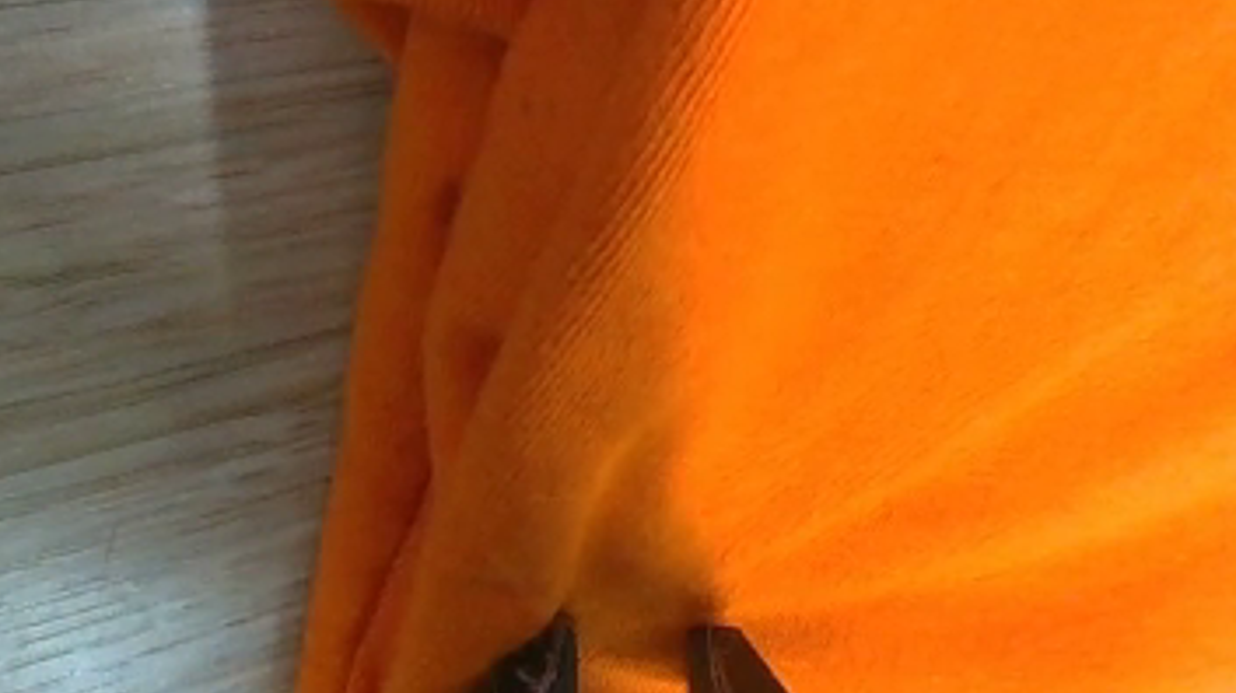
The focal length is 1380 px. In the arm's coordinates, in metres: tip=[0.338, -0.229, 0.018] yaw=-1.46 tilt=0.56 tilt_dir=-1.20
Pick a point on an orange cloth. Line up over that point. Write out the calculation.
Orange cloth: at (1115, 148)
Spot straight below the gripper: (631, 637)
Gap right in the image ≈ 0.057 m
Gap up in the image ≈ 0.045 m
Image right, in the arm's axes = (cos(yaw), sin(yaw)) = (cos(-1.46), sin(-1.46)) = (0.111, -0.994)
Image up, in the arm's axes = (-sin(yaw), cos(yaw)) = (0.994, 0.111)
Move = gap right · image right + gap up · image up = 0.057 · (0.111, -0.994) + 0.045 · (0.994, 0.111) = (0.051, -0.052) m
Target = tip + move = (0.338, -0.229) + (0.051, -0.052) = (0.389, -0.281) m
Length of the move = √(0.051² + (-0.052)²) = 0.073 m
Lined up to begin with (within 0.02 m)? 0.073 ≥ 0.02, so no
